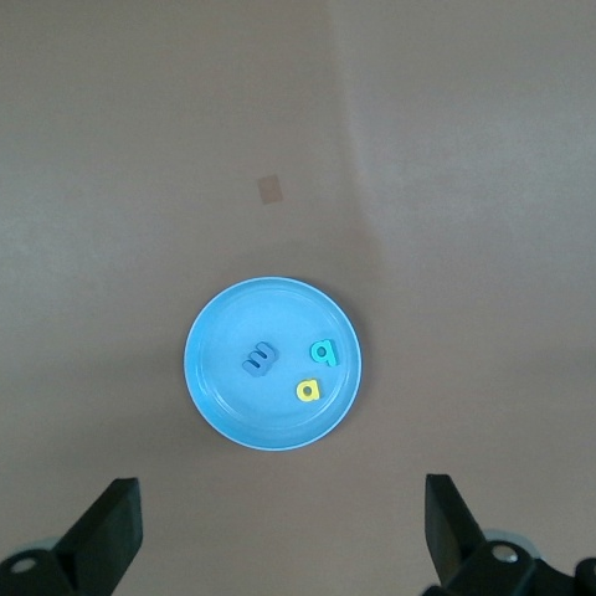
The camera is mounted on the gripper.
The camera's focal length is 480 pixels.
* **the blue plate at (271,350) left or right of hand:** left
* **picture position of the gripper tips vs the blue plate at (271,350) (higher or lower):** lower
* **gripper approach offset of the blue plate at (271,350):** 15.3 inches
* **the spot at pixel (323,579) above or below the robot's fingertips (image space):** below
